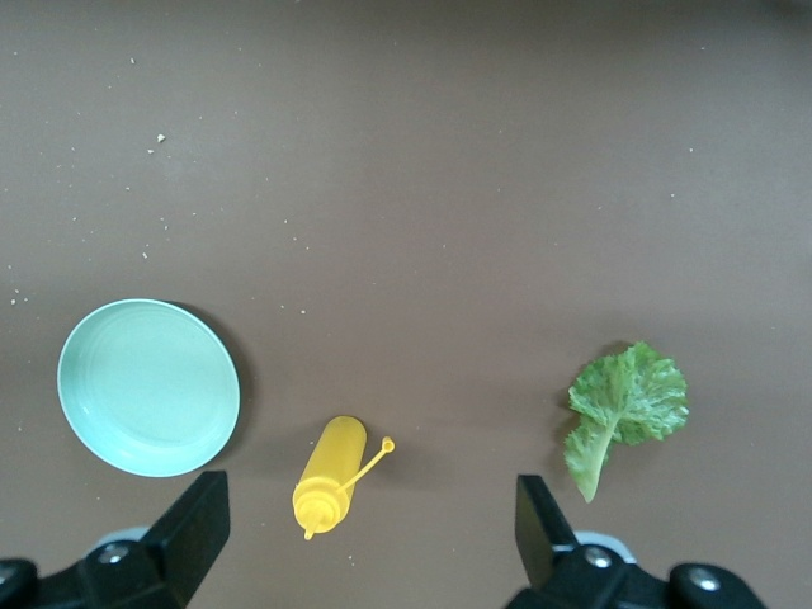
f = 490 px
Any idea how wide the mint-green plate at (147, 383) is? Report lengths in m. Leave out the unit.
0.198
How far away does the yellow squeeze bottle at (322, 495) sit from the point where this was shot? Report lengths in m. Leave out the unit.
0.398
